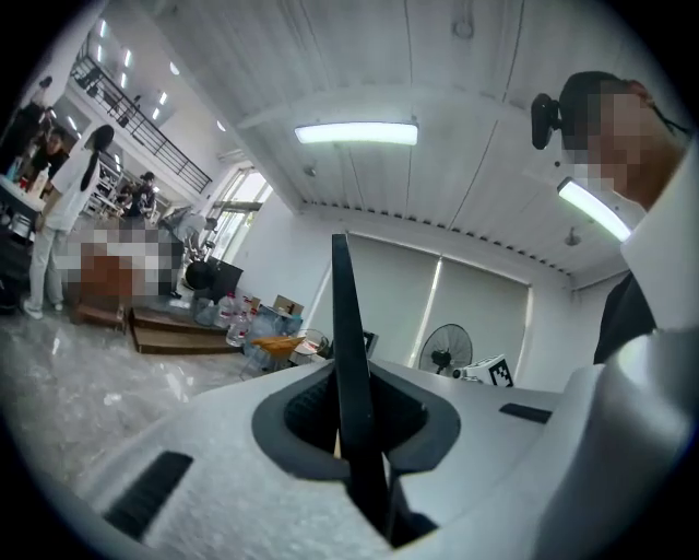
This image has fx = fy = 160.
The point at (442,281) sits 245 centimetres from the camera.
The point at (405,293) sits 254 centimetres from the camera.
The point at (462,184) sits 151 centimetres from the camera.
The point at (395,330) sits 240 centimetres from the camera.
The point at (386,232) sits 276 centimetres from the camera.
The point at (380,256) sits 283 centimetres from the camera.
